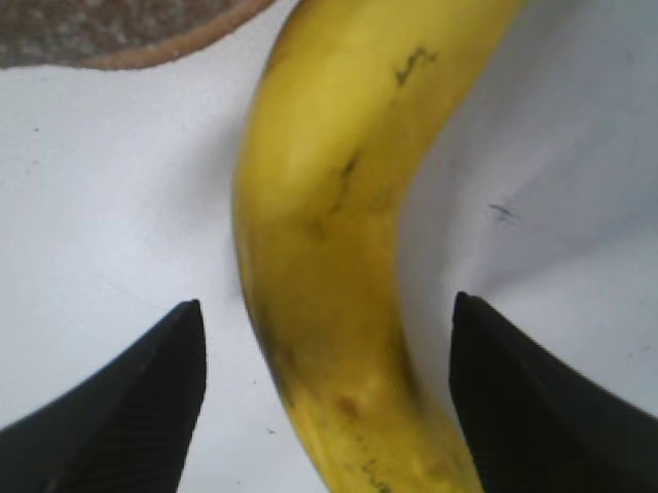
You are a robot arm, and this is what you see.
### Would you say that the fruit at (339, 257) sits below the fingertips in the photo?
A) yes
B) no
B

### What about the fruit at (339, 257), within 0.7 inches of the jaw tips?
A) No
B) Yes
A

